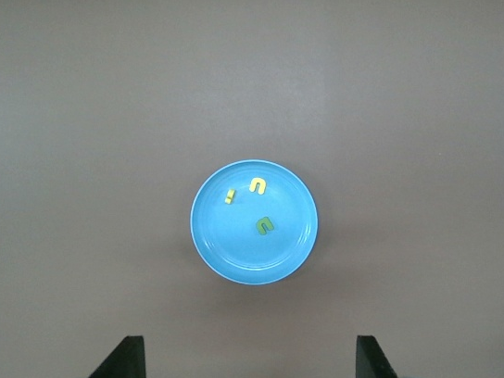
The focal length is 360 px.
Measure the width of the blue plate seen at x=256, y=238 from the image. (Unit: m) about 0.197m
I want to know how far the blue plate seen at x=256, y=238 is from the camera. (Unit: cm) about 58.0cm
